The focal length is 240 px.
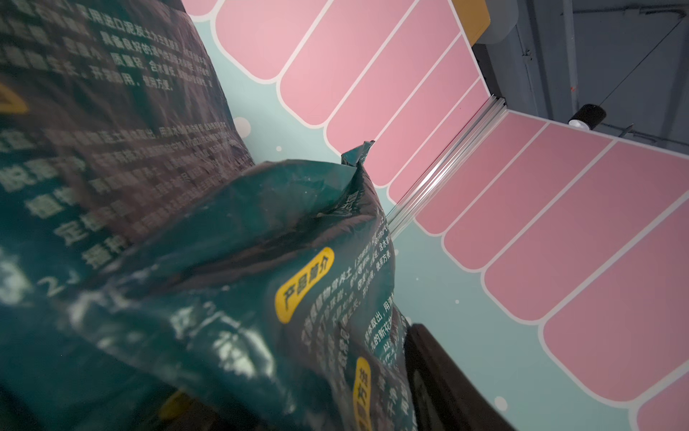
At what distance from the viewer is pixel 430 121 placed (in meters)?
0.524

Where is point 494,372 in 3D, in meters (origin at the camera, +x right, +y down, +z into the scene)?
(0.242, 0.238, 0.375)

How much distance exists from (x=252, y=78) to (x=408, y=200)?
41.4 cm

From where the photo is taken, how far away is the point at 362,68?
417 millimetres

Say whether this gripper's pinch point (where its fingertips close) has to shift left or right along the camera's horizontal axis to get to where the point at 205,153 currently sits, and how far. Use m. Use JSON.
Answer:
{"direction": "left", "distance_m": 0.084}

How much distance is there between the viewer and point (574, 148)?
1.379 ft

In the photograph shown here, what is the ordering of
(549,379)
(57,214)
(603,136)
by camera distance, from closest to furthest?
(57,214)
(549,379)
(603,136)

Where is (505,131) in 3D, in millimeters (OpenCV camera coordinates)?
(361, -156, 523)

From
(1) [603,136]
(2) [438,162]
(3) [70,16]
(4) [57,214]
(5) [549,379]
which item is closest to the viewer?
(4) [57,214]

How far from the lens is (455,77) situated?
0.492 m

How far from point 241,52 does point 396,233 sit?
0.471m

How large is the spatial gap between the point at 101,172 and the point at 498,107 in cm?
65.4

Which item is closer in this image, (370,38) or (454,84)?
(370,38)

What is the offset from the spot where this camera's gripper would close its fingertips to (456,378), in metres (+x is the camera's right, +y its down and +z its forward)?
(0.033, -0.006, -0.027)

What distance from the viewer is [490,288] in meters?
0.423

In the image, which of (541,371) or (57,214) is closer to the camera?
(57,214)

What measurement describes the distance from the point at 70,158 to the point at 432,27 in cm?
51.7

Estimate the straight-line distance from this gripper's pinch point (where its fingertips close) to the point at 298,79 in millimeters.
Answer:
389

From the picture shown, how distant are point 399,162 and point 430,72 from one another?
0.174m

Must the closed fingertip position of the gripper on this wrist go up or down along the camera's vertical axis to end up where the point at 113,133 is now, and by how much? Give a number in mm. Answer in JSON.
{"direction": "up", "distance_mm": 77}

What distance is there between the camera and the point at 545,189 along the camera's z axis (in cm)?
42.5

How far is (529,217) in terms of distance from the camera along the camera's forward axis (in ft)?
1.393

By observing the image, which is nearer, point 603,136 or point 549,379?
point 549,379

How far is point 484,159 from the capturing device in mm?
528

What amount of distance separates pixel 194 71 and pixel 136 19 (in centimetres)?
4.5

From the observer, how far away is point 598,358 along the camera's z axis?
0.309 meters

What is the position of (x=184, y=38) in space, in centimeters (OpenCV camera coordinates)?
(-10.5, -10.8, 16.3)
